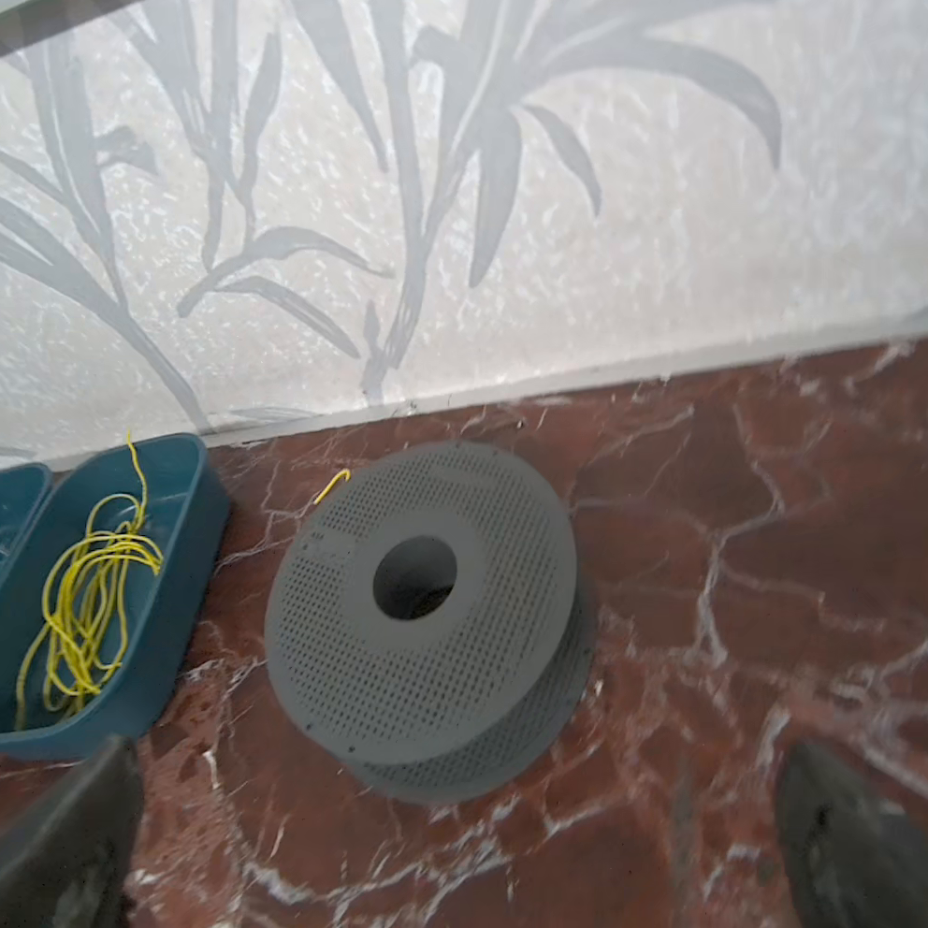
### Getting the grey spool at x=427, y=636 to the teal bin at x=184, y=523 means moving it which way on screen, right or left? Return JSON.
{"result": "left"}

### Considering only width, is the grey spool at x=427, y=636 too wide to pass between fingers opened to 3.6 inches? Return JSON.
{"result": true}

